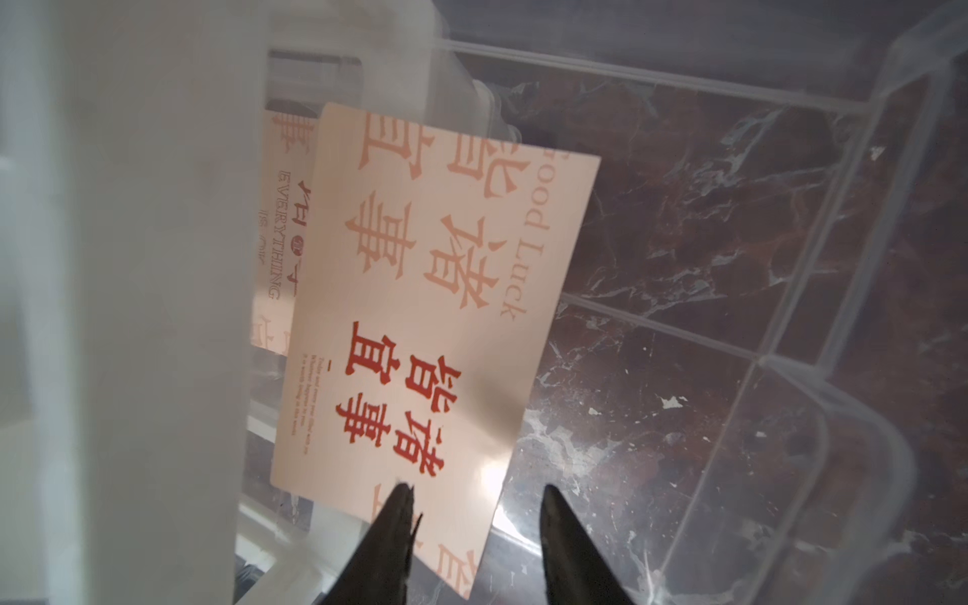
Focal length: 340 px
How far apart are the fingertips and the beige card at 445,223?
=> 7.7cm
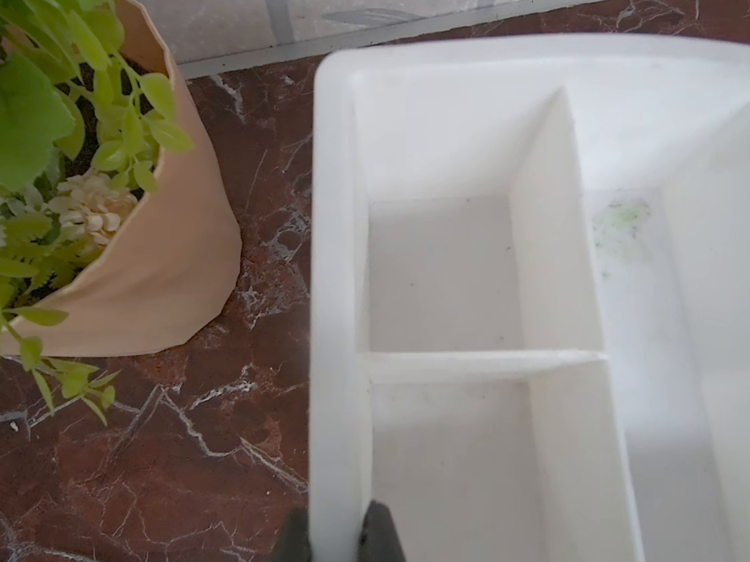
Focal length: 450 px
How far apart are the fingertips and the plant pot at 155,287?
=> 18.5cm
